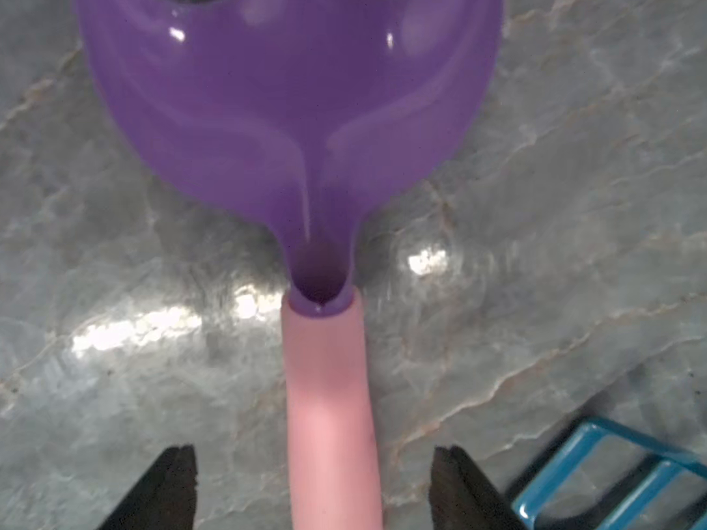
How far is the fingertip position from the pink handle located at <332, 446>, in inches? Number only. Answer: 0.3
